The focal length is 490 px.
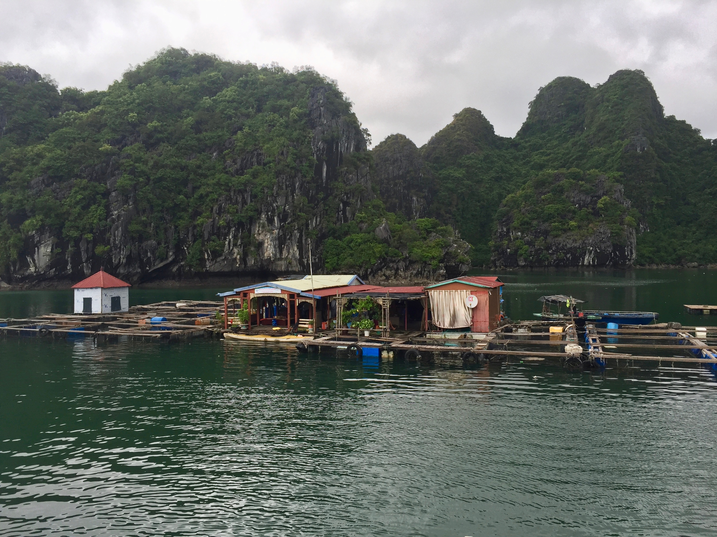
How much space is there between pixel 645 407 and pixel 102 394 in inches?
775

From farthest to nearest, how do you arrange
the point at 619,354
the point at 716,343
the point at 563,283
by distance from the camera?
the point at 563,283 → the point at 716,343 → the point at 619,354

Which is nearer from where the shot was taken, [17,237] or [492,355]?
[492,355]

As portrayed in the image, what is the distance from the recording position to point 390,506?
10125 mm

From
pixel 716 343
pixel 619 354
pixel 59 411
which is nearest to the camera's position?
pixel 59 411

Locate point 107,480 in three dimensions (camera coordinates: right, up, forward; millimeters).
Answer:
(-5869, -4960, 11398)

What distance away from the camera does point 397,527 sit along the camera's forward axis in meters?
9.39

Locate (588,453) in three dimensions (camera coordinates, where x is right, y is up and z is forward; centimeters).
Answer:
(590, -474, 1249)

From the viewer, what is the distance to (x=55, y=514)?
9.97 metres

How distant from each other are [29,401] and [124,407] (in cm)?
397

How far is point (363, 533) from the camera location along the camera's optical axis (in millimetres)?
9203

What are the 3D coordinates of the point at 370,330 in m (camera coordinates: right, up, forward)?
(0.72, -3.61, 28.33)

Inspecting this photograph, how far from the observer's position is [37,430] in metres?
14.8

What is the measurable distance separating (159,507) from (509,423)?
32.3ft

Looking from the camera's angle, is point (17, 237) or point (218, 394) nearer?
point (218, 394)

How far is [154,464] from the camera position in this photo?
40.0 ft

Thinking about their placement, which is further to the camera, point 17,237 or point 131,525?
point 17,237

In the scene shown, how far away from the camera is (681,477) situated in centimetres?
1121

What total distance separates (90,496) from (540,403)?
13642mm

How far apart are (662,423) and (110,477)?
15331 millimetres

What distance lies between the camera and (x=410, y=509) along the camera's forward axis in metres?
9.98

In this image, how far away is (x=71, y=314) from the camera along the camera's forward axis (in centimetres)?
4034

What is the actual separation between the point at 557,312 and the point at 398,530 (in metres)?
33.8
